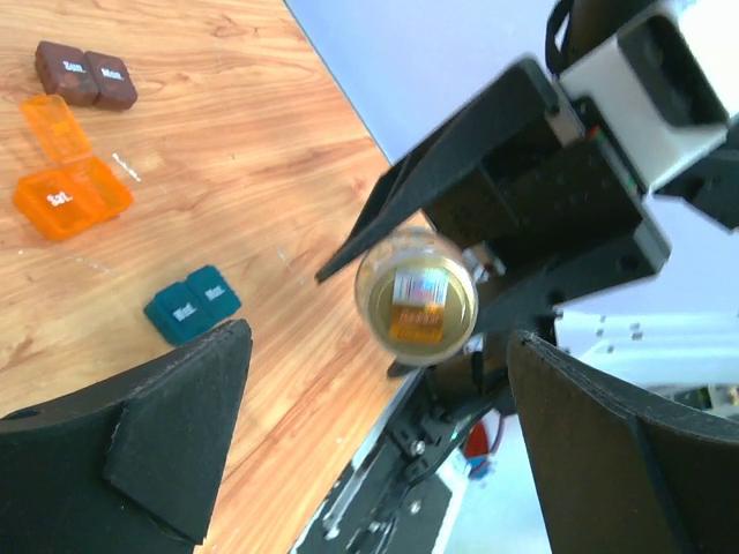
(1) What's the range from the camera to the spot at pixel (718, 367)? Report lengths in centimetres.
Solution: Estimated at 36.0 cm.
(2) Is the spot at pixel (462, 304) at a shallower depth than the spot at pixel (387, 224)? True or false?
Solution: true
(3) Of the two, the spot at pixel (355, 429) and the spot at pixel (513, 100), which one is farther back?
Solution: The spot at pixel (355, 429), I'd say.
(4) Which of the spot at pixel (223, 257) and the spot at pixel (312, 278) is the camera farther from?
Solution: the spot at pixel (312, 278)
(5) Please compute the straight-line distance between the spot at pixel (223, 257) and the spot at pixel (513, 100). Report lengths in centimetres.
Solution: The distance is about 27.4 cm.
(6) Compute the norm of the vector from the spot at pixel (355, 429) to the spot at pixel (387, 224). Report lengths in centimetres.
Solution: Straight line: 25.9 cm.
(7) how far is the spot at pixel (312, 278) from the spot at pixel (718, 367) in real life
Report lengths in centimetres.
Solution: Close to 35.5 cm.
